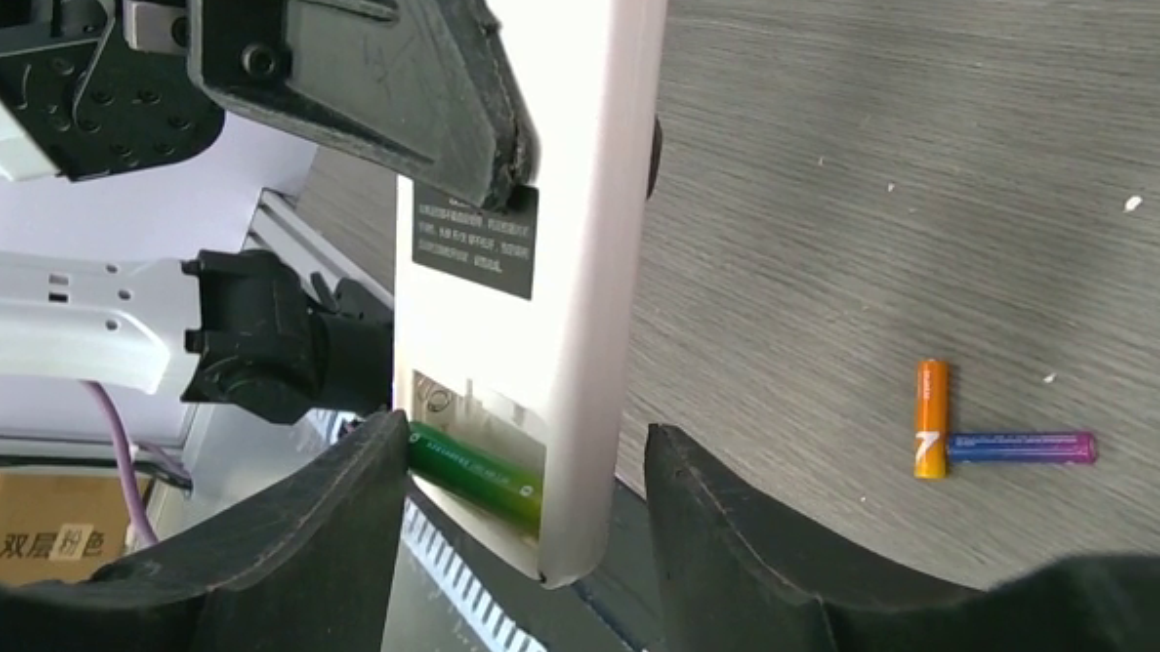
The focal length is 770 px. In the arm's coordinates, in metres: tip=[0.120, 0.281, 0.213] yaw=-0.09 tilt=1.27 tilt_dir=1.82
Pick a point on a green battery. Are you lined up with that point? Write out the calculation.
Green battery: pixel (463, 471)
Spot straight below the gripper: (523, 437)
Error right in the image ≈ -0.002 m
Error up in the image ≈ -0.007 m
Image right, in the arm's axes = (cos(yaw), sin(yaw)) = (cos(-0.09), sin(-0.09)) = (0.996, -0.090)
Image up, in the arm's axes = (-sin(yaw), cos(yaw)) = (0.090, 0.996)
Move = error right × image right + error up × image up = -0.002 × (0.996, -0.090) + (-0.007) × (0.090, 0.996) = (-0.003, -0.007) m
Goal = tip + move = (0.120, 0.281) + (-0.003, -0.007) = (0.117, 0.274) m
Distance to move = √((-0.003)² + (-0.007)²) = 0.008 m
Lined up (within 0.02 m)? 0.008 < 0.02, so yes
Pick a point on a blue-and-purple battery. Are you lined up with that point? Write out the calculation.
Blue-and-purple battery: pixel (967, 448)
Spot straight below the gripper: (523, 437)
Error right in the image ≈ 0.020 m
Error up in the image ≈ 0.013 m
Image right, in the arm's axes = (cos(yaw), sin(yaw)) = (cos(-0.09), sin(-0.09)) = (0.996, -0.090)
Image up, in the arm's axes = (-sin(yaw), cos(yaw)) = (0.090, 0.996)
Move = error right × image right + error up × image up = 0.020 × (0.996, -0.090) + 0.013 × (0.090, 0.996) = (0.021, 0.011) m
Goal = tip + move = (0.120, 0.281) + (0.021, 0.011) = (0.141, 0.292) m
Distance to move = √(0.021² + 0.011²) = 0.024 m
Lined up (within 0.02 m)? 0.024 ≥ 0.02, so no
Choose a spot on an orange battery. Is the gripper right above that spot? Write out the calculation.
Orange battery: pixel (932, 373)
Spot straight below the gripper: (523, 437)
Error right in the image ≈ 0.011 m
Error up in the image ≈ 0.040 m
Image right, in the arm's axes = (cos(yaw), sin(yaw)) = (cos(-0.09), sin(-0.09)) = (0.996, -0.090)
Image up, in the arm's axes = (-sin(yaw), cos(yaw)) = (0.090, 0.996)
Move = error right × image right + error up × image up = 0.011 × (0.996, -0.090) + 0.040 × (0.090, 0.996) = (0.015, 0.039) m
Goal = tip + move = (0.120, 0.281) + (0.015, 0.039) = (0.135, 0.320) m
Distance to move = √(0.015² + 0.039²) = 0.042 m
Lined up (within 0.02 m)? 0.042 ≥ 0.02, so no
